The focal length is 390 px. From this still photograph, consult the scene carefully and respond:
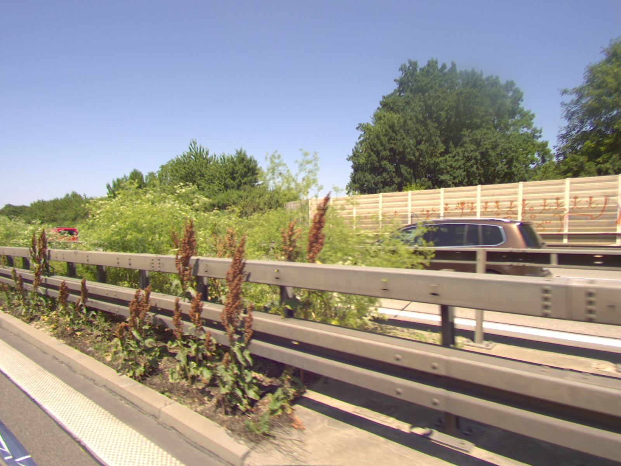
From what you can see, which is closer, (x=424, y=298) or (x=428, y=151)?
(x=424, y=298)

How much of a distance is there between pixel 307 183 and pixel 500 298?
301 centimetres

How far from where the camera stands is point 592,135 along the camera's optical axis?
23360 mm

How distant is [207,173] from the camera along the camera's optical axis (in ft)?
169

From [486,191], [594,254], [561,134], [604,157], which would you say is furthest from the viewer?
[561,134]

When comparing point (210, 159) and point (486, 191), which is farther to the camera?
point (210, 159)

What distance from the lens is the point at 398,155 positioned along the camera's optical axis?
36.8m

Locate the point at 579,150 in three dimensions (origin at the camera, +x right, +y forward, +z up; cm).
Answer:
(1855, 2729, 551)

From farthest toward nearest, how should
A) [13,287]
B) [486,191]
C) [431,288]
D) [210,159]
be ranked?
[210,159]
[486,191]
[13,287]
[431,288]

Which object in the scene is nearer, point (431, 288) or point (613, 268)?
point (431, 288)

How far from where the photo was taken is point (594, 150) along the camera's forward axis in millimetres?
26722

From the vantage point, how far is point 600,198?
18156 millimetres

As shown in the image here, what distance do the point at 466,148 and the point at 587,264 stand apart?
126ft

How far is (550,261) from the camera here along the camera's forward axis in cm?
410

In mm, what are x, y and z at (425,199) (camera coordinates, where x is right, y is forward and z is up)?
(6837, 23326, 1985)

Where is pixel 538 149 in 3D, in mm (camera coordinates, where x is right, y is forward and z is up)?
(26224, 45459, 9390)

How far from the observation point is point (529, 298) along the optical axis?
202 centimetres

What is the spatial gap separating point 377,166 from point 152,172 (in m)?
56.3

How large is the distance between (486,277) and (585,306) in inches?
17.6

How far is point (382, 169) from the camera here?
4068 centimetres

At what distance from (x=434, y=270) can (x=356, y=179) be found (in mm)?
46678

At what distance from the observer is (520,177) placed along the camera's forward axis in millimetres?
39778

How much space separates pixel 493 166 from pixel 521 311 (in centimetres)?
4515
